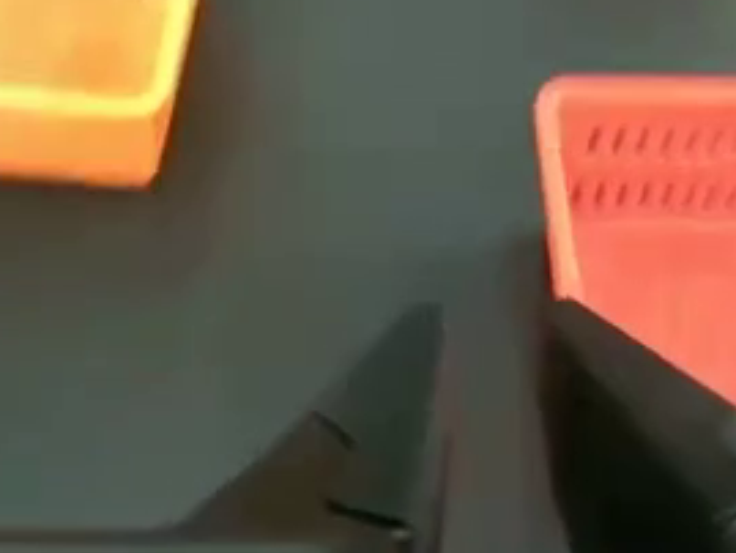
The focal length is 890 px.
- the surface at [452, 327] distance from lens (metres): 0.258
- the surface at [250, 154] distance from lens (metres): 0.283
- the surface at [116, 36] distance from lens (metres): 0.299
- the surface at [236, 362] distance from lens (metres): 0.253
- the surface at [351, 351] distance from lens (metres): 0.255
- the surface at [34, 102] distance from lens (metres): 0.223
